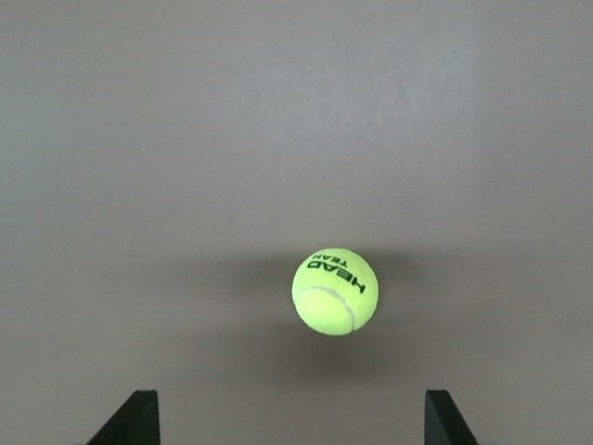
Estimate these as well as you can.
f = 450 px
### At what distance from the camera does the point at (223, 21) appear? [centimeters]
about 35.9 centimetres

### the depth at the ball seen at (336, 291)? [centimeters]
about 32.2 centimetres

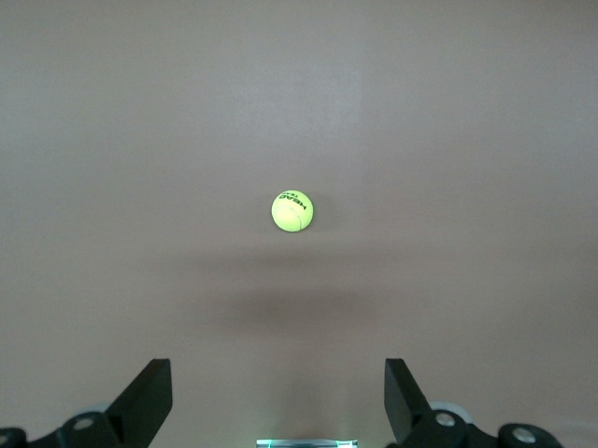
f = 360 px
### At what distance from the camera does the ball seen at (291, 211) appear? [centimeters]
about 56.0 centimetres

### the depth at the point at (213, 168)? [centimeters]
about 60.3 centimetres

